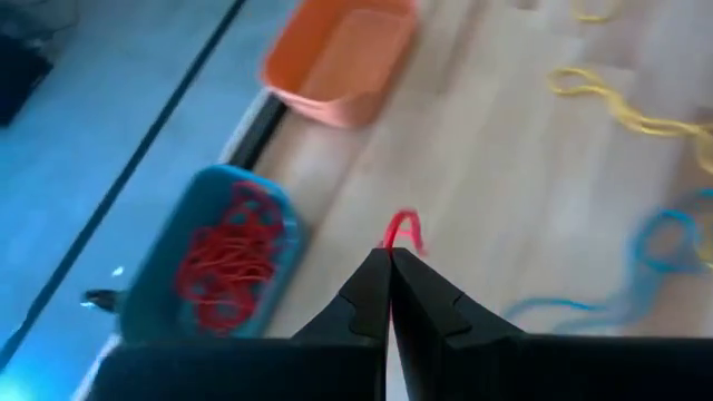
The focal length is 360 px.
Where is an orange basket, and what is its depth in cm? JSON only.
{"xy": [332, 62], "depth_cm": 36.6}
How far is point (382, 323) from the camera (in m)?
0.06
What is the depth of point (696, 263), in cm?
23.1
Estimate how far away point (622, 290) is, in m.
0.24
